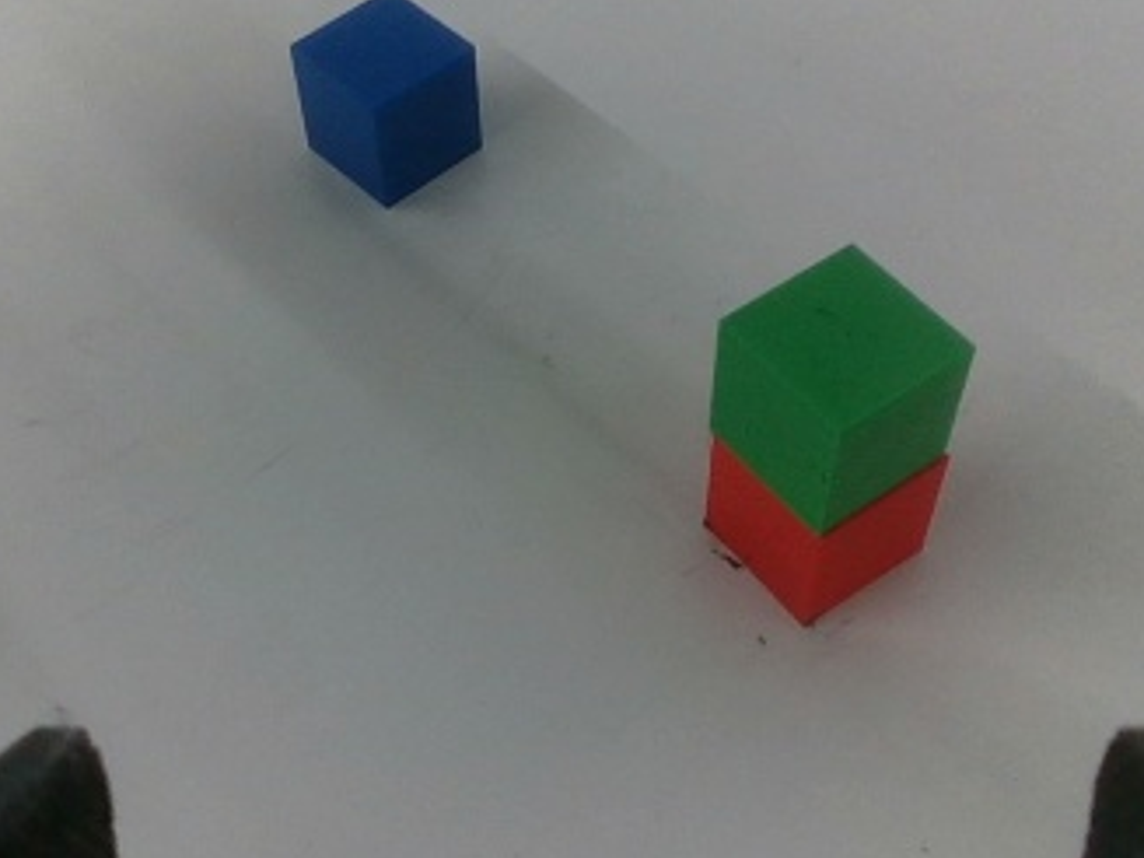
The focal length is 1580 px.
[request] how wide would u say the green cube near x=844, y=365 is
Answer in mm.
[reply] Somewhere near 69 millimetres.
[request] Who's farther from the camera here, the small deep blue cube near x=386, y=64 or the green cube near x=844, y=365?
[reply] I think the small deep blue cube.
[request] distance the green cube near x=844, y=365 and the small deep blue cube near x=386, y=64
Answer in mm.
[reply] Just about 240 millimetres.
